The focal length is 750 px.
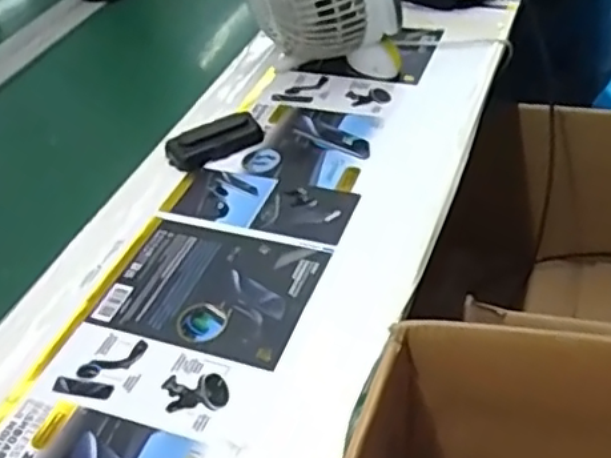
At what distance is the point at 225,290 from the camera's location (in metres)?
0.68

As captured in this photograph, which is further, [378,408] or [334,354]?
[334,354]

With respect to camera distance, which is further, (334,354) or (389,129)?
(389,129)

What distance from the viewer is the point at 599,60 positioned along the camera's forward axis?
80.49 inches

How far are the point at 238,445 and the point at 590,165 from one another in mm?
723

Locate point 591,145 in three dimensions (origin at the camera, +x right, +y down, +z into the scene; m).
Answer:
(0.400, -0.117, 1.043)

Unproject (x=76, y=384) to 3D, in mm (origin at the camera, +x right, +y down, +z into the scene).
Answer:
(-188, 127, 626)

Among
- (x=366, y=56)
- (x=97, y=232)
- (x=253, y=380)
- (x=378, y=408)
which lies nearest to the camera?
(x=378, y=408)

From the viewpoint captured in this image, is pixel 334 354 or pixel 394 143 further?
pixel 394 143

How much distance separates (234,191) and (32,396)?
0.928ft

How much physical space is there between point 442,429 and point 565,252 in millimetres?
647

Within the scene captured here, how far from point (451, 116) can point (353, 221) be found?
0.637 feet

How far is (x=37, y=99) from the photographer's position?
1.02 meters

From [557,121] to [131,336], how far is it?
2.148 feet

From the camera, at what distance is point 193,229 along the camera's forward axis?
0.75 meters

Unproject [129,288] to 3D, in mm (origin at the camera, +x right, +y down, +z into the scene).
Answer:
(-164, 55, 705)

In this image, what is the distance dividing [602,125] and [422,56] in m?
0.28

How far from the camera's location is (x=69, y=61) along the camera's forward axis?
1068 millimetres

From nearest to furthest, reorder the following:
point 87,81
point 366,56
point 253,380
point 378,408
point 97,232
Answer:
point 378,408, point 253,380, point 97,232, point 366,56, point 87,81

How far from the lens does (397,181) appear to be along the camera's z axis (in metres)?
0.76

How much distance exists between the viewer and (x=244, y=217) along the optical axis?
753 mm

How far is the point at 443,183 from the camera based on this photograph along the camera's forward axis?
0.75 m

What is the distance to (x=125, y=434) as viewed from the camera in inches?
22.81
